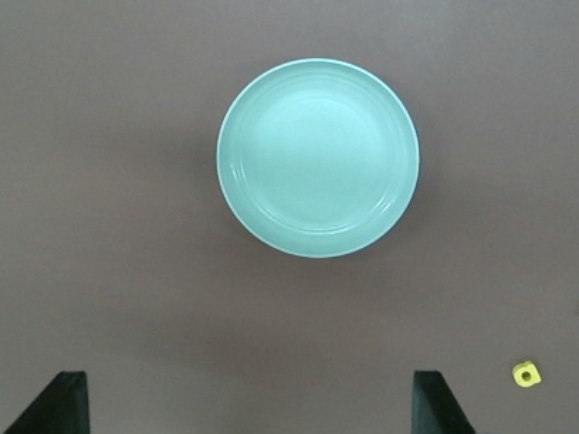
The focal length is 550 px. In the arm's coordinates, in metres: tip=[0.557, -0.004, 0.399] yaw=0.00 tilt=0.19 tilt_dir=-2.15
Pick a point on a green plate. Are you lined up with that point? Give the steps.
Green plate: at (318, 141)
Spot straight below the gripper: (317, 140)
Error right in the image ≈ 0.001 m
Error up in the image ≈ -0.001 m
Image right, in the arm's axes = (cos(yaw), sin(yaw)) = (cos(0.00), sin(0.00)) = (1.000, 0.000)
Image up, in the arm's axes = (-sin(yaw), cos(yaw)) = (0.000, 1.000)
Move = error right × image right + error up × image up = 0.001 × (1.000, 0.000) + (-0.001) × (0.000, 1.000) = (0.001, -0.001) m
New position = tip + move = (0.557, -0.004) + (0.001, -0.001) = (0.558, -0.005) m
Distance to move = √(0.001² + (-0.001)²) = 0.001 m
Lined up (within 0.02 m)? 0.001 < 0.02, so yes
